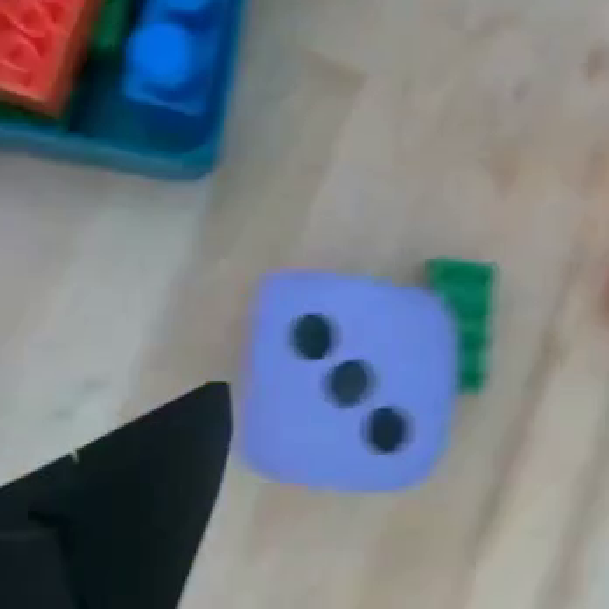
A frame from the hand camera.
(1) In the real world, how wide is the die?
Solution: I'd put it at 0.077 metres.
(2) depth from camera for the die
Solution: Somewhere near 0.203 metres.
